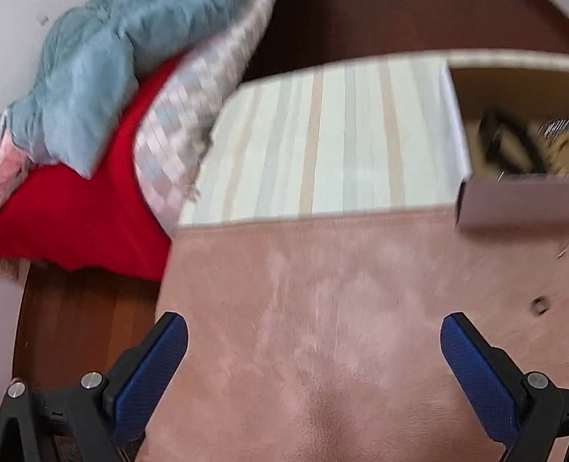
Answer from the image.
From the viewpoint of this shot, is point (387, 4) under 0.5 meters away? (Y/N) N
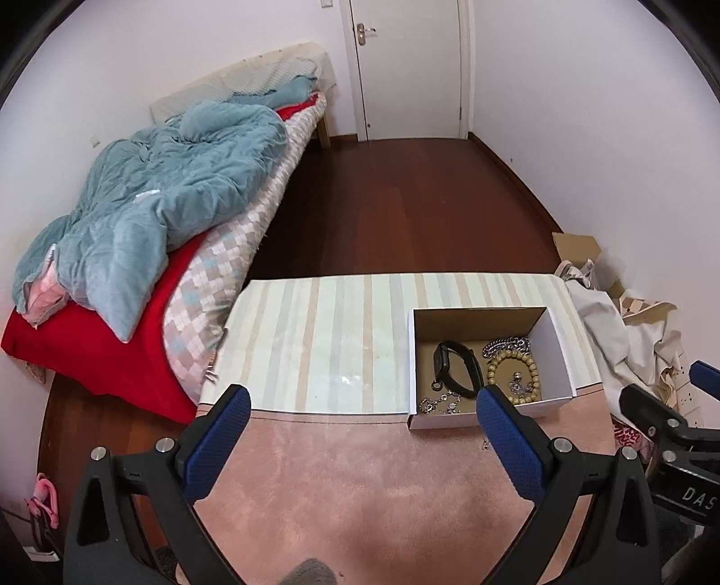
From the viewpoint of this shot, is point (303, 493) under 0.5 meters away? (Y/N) Y
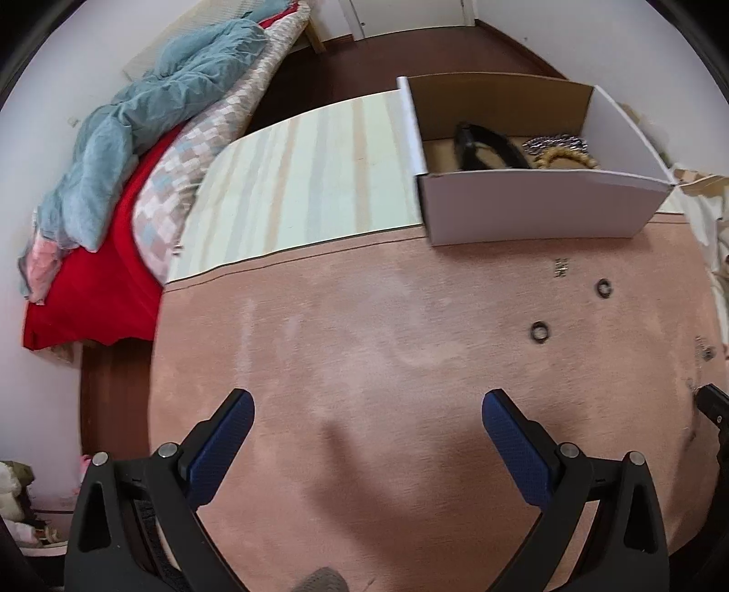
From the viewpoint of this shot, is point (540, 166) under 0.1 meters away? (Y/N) N
